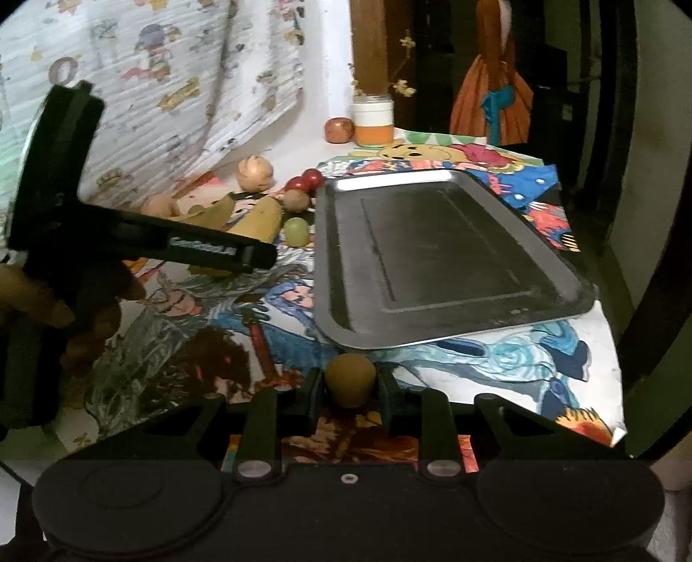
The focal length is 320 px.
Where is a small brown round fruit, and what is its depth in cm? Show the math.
Pixel: (349, 381)
Opposite edges: (349, 353), (349, 410)
Span in the image = 410 − 353 = 57 px
Physical span ≈ 2.5 cm
Depth = focal length × physical span / span in the image = 320 × 2.5 / 57 = 14.0 cm
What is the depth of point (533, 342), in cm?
17.8
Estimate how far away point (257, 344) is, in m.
0.188
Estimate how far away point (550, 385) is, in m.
0.154
